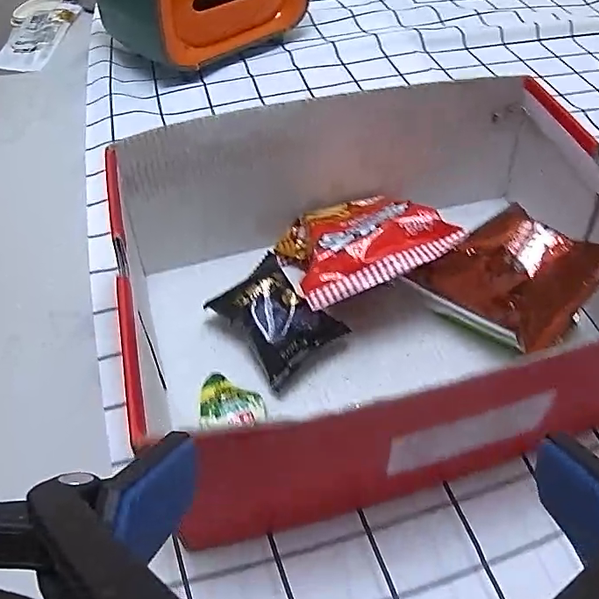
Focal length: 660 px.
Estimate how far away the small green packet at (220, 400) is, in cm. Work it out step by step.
True size ≈ 3.5 cm
Endpoints: (198, 402), (262, 397)
Size in pixels = √((262 − 198)² + (402 − 397)²) = 64 px
Distance = focal length × true size / size in pixels = 660 × 3.5 / 64 = 36.1 cm
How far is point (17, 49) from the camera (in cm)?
68.4
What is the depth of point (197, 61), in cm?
60.1
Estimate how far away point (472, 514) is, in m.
0.321
